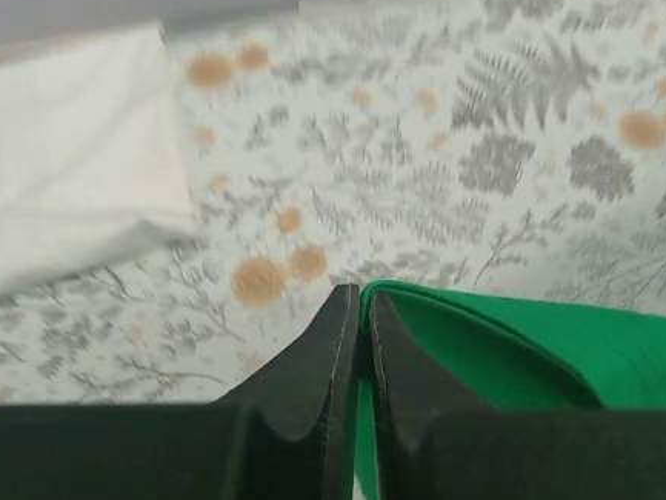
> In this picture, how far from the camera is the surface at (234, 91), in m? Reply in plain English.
The camera sees the surface at (234, 91) at a depth of 0.529m.
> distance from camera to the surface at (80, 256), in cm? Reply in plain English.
The surface at (80, 256) sits 45.4cm from the camera.
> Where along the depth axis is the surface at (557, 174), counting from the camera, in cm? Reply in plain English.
The surface at (557, 174) lies at roughly 49.9cm from the camera.
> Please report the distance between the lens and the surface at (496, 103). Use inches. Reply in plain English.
In camera coordinates, the surface at (496, 103) has a depth of 20.7in.
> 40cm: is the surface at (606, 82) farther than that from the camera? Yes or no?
yes
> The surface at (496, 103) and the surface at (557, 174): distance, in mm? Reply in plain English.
The vector from the surface at (496, 103) to the surface at (557, 174) has a length of 84mm.
